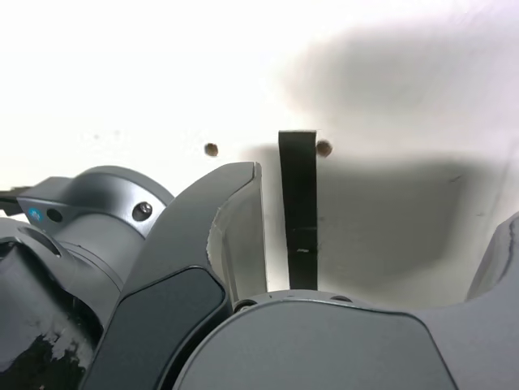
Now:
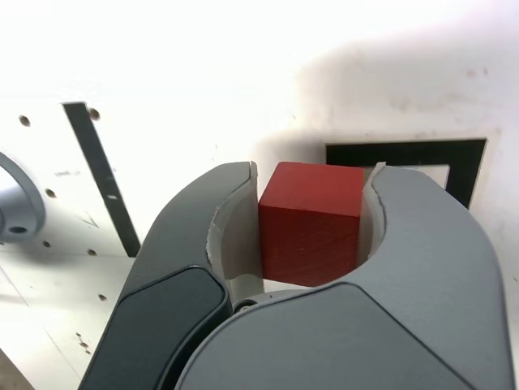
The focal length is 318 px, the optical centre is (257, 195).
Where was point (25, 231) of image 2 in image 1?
hidden
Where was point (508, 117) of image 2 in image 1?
out of view
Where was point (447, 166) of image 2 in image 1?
out of view
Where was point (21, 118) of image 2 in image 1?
[208, 145]
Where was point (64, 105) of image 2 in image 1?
[281, 133]
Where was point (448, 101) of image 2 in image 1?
out of view
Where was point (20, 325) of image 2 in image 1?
hidden
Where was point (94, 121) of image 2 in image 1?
[319, 157]
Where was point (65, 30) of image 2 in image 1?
[328, 32]
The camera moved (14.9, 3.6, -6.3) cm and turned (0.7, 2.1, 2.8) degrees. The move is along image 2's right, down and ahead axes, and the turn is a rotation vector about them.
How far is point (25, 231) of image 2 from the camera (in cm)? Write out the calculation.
Match in image 1: hidden, so can't triangulate
Depth by eye ≈ 29.4 cm
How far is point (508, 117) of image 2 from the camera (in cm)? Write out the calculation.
Match in image 1: out of view, so can't triangulate
Depth by eye ≈ 18.5 cm
